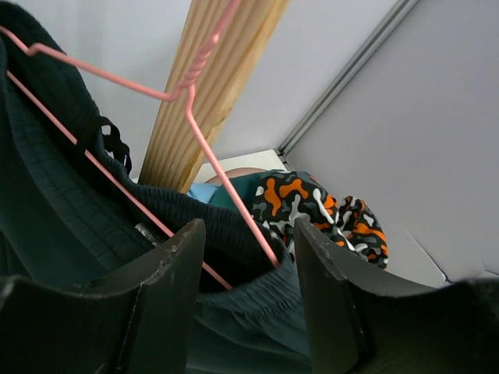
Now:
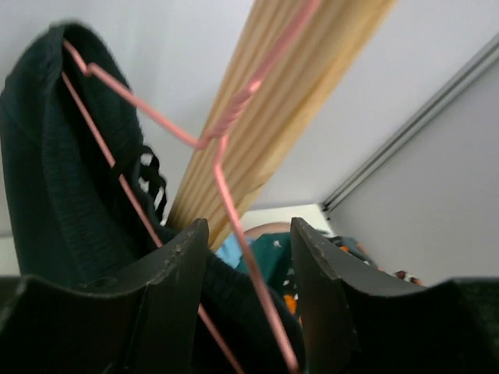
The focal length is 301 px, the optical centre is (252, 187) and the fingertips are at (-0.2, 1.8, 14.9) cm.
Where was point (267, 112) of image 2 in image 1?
[223, 56]
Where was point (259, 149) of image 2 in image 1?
[219, 88]
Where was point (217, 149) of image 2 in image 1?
[186, 97]
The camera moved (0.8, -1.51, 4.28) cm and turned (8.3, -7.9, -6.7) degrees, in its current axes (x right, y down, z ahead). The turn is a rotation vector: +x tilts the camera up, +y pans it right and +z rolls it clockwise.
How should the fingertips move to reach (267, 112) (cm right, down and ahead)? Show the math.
Same point in image 1: (223, 56)
Lens distortion: small
With the camera's turn undone = (223, 56) rotated by (-8.3, 7.9, 6.7) degrees = (277, 105)
Parallax in x = 277 − 267 = 10 px
Pixels from centre = 277 − 252 = 25 px
Depth = (focal length × move right − pixels from centre × move ahead) / parallax = (301 × 0.8 − 25 × 4.28) / 10 = (240.8 − 107) / 10 = 133.8 / 10 = 13.4 cm
Right of the camera = (x − centre x) × depth / focal length = (267 − 252) × 13.4 / 301 = 0.7 cm
Down from the camera = (y − centre y) × depth / focal length = (112 − 187) × 13.4 / 301 = -3.3 cm
Offset = (right, down, depth) − fingertips = (0.7, -3.3, 13.4) − (-0.2, 1.8, 14.9) = (0.9, -5.1, -1.5) cm
Would closing now pinch that exact spot? no
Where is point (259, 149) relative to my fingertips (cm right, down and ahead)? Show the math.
Same point in image 1: (219, 88)
Lens distortion: small
With the camera's turn undone = (219, 88) rotated by (-8.3, 7.9, 6.7) degrees = (270, 134)
Parallax in y = 134 − 149 = -15 px
Pixels from centre = 134 − 187 = -53 px
Depth = (focal length × move down − pixels from centre × move ahead) / parallax = (301 × (-1.51) − (-53) × 4.28) / (-15) = (-454.51 − (-226.84)) / (-15) = -227.67 / (-15) = 15.2 cm
Right of the camera = (x − centre x) × depth / focal length = (259 − 252) × 15.2 / 301 = 0.4 cm
Down from the camera = (y − centre y) × depth / focal length = (149 − 187) × 15.2 / 301 = -1.9 cm
Offset = (right, down, depth) − fingertips = (0.4, -1.9, 15.2) − (-0.2, 1.8, 14.9) = (0.6, -3.7, 0.3) cm
Would closing now pinch that exact spot? no
